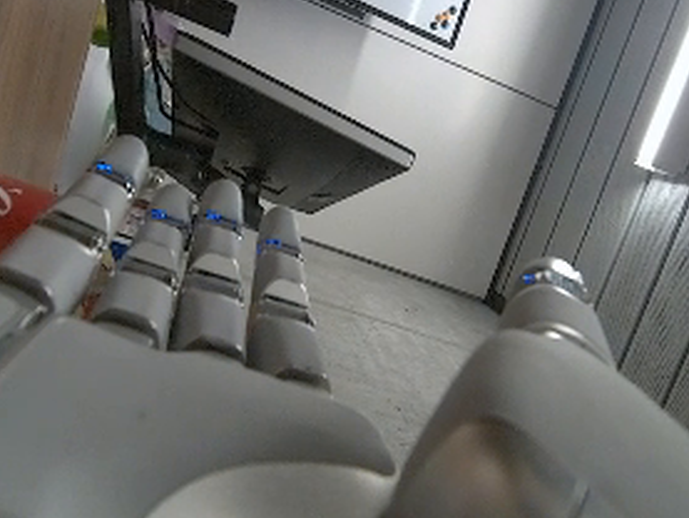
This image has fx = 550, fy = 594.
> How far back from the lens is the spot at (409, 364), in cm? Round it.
146 centimeters
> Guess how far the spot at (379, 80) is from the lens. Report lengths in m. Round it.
2.24 meters
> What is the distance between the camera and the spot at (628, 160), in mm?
1969 millimeters
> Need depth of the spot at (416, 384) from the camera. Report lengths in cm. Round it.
137 centimeters
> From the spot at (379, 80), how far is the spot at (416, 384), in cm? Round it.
129 centimeters
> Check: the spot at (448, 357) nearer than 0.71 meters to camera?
no
